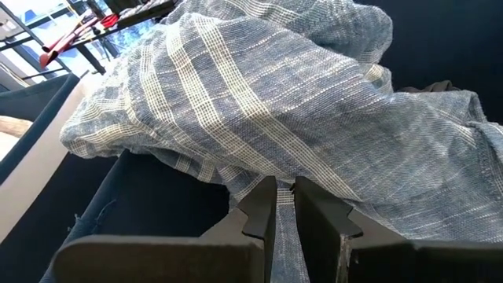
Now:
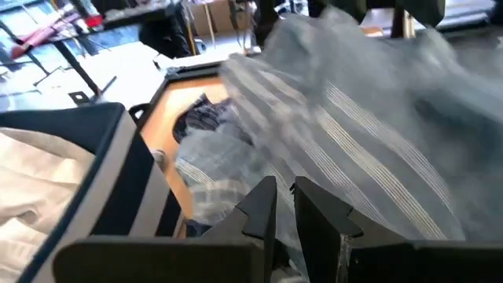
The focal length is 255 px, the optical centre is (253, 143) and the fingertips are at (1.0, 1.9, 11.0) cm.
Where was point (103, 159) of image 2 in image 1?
[45, 129]
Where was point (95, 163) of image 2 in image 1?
[29, 133]
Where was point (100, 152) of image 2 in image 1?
[38, 121]
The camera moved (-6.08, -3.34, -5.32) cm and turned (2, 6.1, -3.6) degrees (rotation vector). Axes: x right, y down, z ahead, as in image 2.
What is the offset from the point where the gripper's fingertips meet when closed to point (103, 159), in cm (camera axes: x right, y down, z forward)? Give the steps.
In image 1: (45, 129)
Lens distortion: small
Without the rotation = (45, 129) rotated by (-2, -6.1, 3.6) degrees = (-3, 122)
Parallax in x = -3 - 103 = -106 px
Pixels from centre = -3 - 253 = -256 px
Depth = (focal length * move right - pixels from centre * move ahead) / parallax = (255 * (-6.08) - (-256) * (-5.32)) / (-106) = (-1550.4 - 1361.92) / (-106) = -2912.32 / (-106) = 27.5 cm
Right of the camera ≈ -16.4 cm
Down from the camera ≈ 1.8 cm
From the fingertips = (right, down, depth) - fingertips = (-16.4, 1.8, 27.5) - (1.0, 1.9, 11.0) = (-17.4, -0.1, 16.5) cm
Between the fingers? no
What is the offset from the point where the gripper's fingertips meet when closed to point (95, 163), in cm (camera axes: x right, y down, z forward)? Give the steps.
In image 1: (29, 133)
Lens distortion: small
Without the rotation = (29, 133) rotated by (-2, -6.1, 3.6) degrees = (-23, 125)
Parallax in x = -23 - 95 = -118 px
Pixels from centre = -23 - 253 = -276 px
Depth = (focal length * move right - pixels from centre * move ahead) / parallax = (255 * (-6.08) - (-276) * (-5.32)) / (-118) = (-1550.4 - 1468.32) / (-118) = -3018.72 / (-118) = 25.6 cm
Right of the camera ≈ -16.1 cm
Down from the camera ≈ 2.0 cm
From the fingertips = (right, down, depth) - fingertips = (-16.1, 2.0, 25.6) - (1.0, 1.9, 11.0) = (-17.1, 0.1, 14.6) cm
Between the fingers? no
